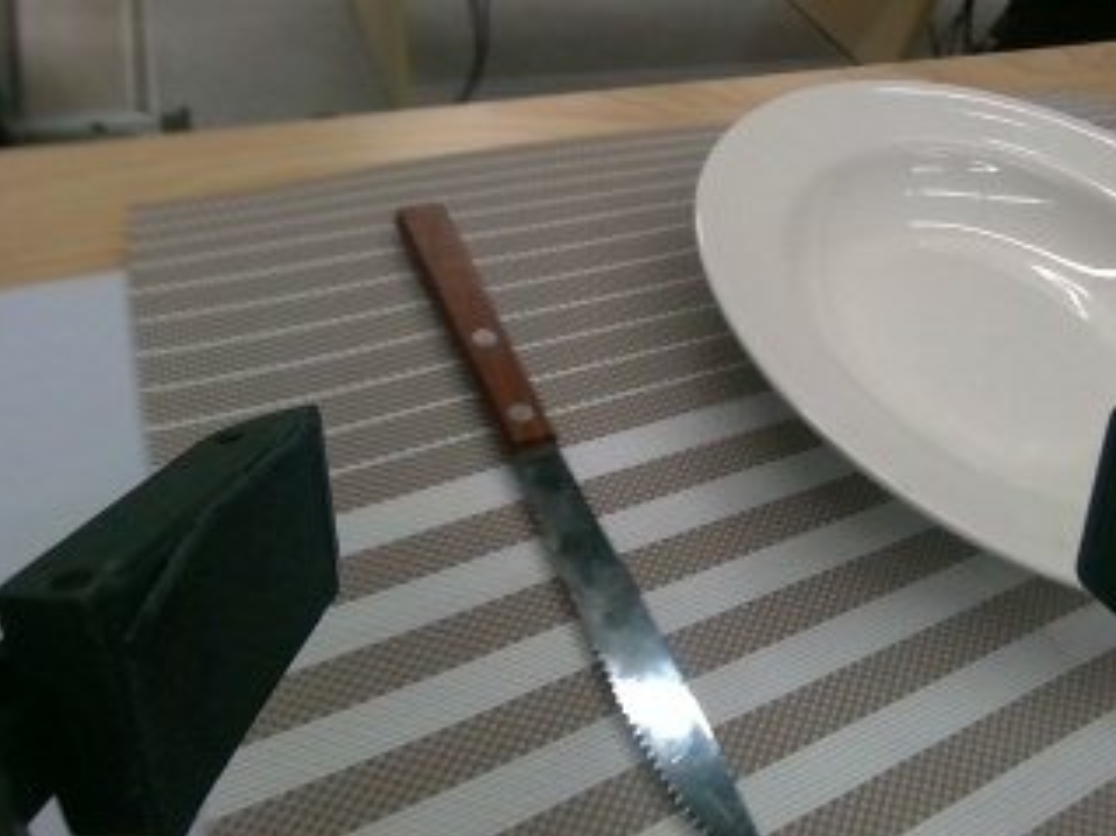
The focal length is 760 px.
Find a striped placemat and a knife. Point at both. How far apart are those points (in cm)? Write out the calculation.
Striped placemat: at (939, 704), depth ≈ 17.3 cm
Knife: at (655, 697), depth ≈ 16.2 cm
Difference in the image plane ≈ 6.6 cm
Depth difference = 17.3 - 16.2 = 1.1 cm
Straight-line distance = √(difference in the image plane² + depth difference²) = √(6.6² + 1.1²) = 6.7 cm
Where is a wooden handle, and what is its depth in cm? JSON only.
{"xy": [432, 239], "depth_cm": 23.3}
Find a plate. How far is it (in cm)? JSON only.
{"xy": [988, 278], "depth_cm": 26.4}
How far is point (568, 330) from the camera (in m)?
0.231
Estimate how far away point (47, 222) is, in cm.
25.6
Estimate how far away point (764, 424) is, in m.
0.218
